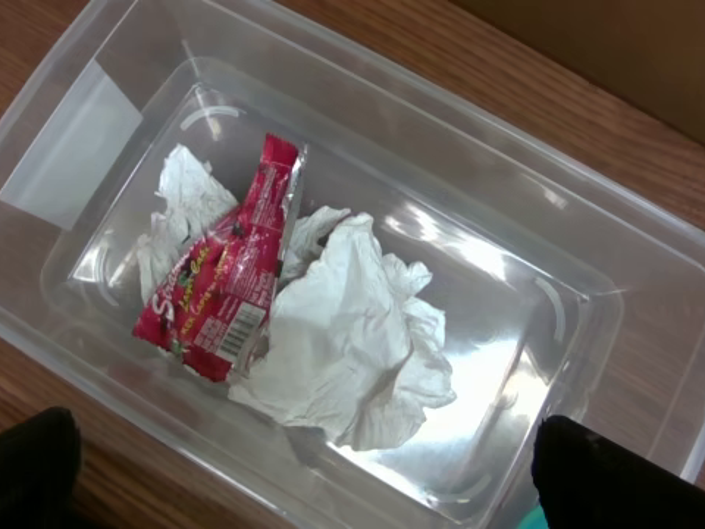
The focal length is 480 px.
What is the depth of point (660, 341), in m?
0.231
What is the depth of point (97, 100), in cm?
24.3
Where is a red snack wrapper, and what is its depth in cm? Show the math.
Position in the image: (204, 315)
Endpoints: (181, 357), (300, 158)
Size in pixels = sqrt((300 - 181)**2 + (357 - 158)**2) = 232 px
Physical size ~ 12.6 cm
Depth = focal length * physical size / size in pixels = 480 * 12.6 / 232 = 26.1 cm
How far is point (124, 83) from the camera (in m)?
0.255
